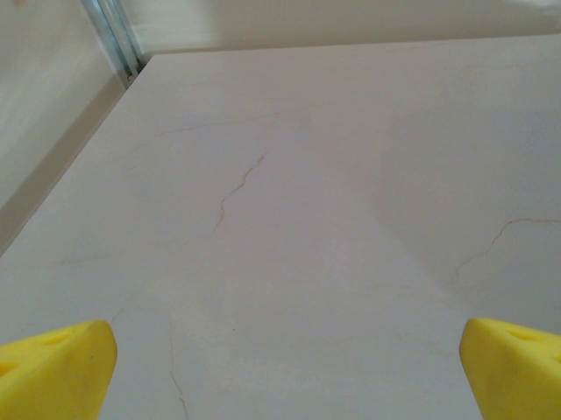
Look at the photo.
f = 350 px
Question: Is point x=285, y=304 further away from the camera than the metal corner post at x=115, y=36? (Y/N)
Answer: N

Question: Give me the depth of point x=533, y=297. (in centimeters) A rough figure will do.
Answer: About 21 centimeters.

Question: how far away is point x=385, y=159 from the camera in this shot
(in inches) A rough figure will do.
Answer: Depth: 12 inches.

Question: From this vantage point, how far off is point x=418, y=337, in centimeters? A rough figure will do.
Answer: Looks like 21 centimeters.

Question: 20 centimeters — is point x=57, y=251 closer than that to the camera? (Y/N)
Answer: N

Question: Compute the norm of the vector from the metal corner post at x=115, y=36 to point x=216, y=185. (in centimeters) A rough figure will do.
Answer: approx 33 centimeters

